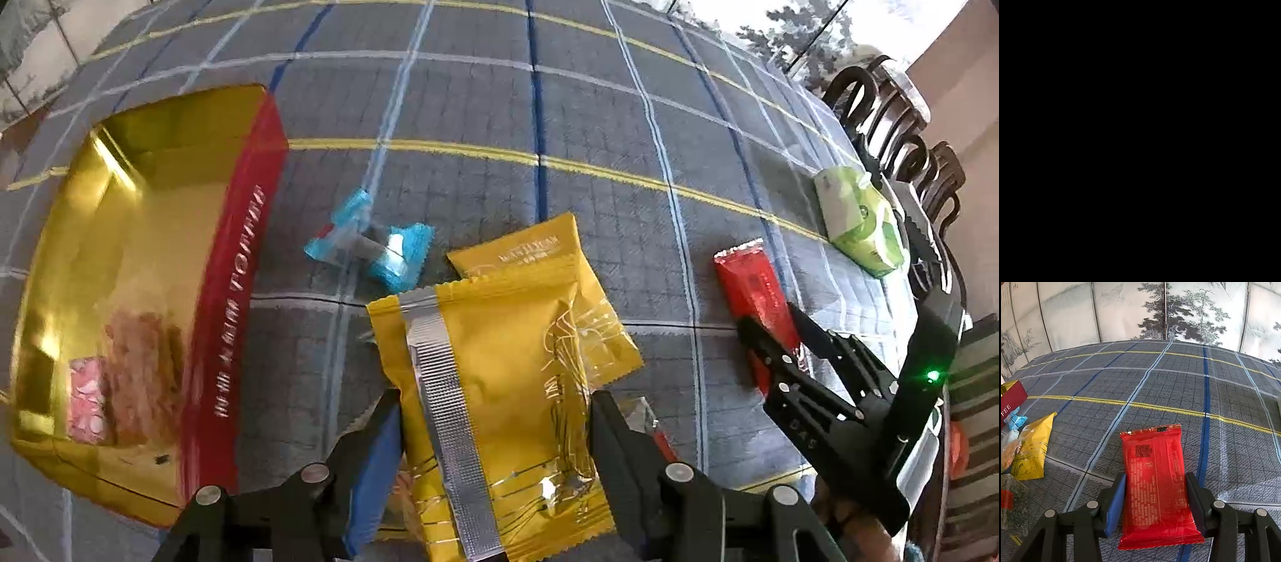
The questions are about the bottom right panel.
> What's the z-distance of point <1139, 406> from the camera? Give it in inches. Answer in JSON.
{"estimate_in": 7.8}
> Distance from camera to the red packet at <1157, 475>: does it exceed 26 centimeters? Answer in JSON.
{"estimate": false}
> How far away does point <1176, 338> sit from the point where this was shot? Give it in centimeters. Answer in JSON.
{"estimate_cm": 80.5}
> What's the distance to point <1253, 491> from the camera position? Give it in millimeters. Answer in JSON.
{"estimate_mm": 96}
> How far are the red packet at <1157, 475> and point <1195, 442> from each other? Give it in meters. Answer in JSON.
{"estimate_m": 0.061}
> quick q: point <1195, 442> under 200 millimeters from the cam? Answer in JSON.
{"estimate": true}
